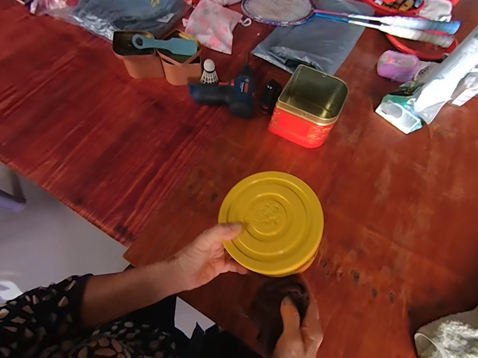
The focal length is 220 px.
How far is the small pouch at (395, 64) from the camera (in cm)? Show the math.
Edge pixels: (377, 60), (418, 70)
True span across the line of sight ≈ 12.8 cm
Span in pixels = √((418 − 377)² + (70 − 60)²) = 42 px
Depth = focal length × true span / span in pixels = 220 × 12.8 / 42 = 67.0 cm
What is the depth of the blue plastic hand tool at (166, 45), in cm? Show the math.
Edge pixels: (132, 39), (197, 49)
True span across the line of sight ≈ 16.4 cm
Span in pixels = √((197 − 132)² + (49 − 39)²) = 66 px
Depth = focal length × true span / span in pixels = 220 × 16.4 / 66 = 54.7 cm
